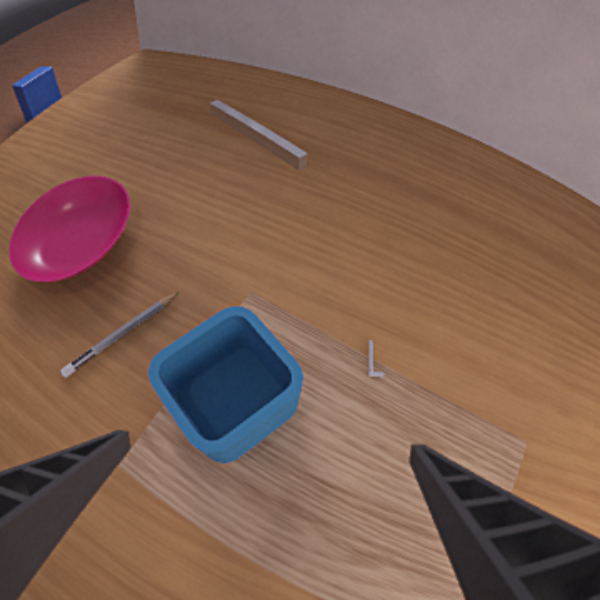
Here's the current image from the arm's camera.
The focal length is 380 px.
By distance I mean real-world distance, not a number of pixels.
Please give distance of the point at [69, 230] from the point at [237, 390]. 290 mm
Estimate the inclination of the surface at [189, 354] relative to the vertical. 1 degree
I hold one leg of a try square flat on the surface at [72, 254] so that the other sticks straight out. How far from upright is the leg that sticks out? 0 degrees
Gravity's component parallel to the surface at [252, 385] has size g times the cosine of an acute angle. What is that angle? 90 degrees
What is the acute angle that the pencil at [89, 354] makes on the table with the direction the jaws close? 44 degrees
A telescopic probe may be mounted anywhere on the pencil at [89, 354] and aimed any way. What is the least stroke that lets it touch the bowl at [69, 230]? 71 mm
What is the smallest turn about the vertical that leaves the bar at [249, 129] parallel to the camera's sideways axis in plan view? 45 degrees
